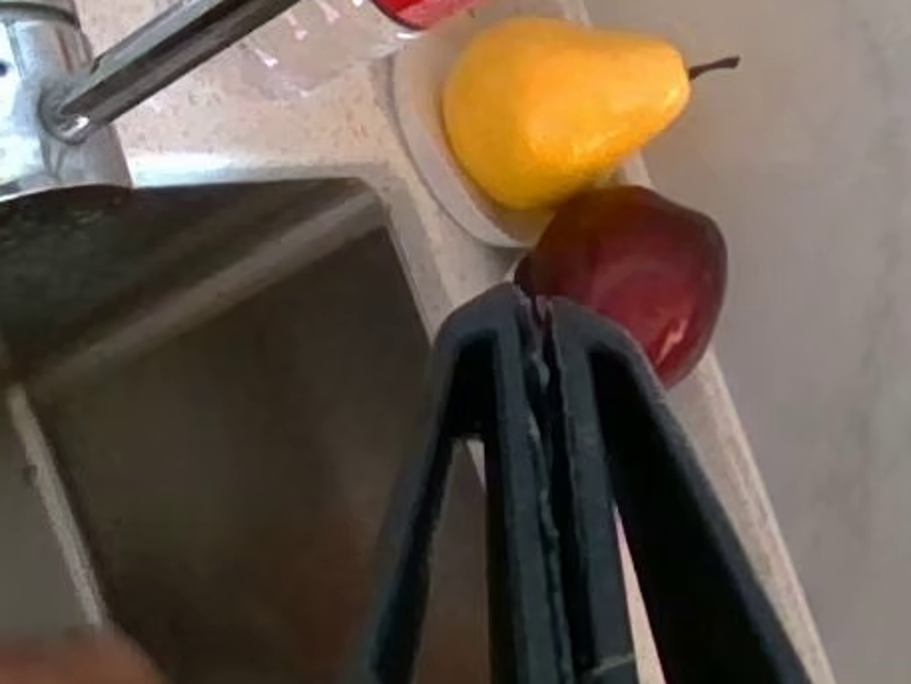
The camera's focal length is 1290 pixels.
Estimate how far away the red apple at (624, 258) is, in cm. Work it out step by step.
Actual span ≈ 7.0 cm
Edge pixels: (556, 212), (716, 321)
Apparent span = √((716 - 556)² + (321 - 212)²) = 194 px
Depth = focal length · actual span / apparent span = 1290 · 7.0 / 194 = 46.5 cm
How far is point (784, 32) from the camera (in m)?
0.500
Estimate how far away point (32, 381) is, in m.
0.557
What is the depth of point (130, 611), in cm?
55.8
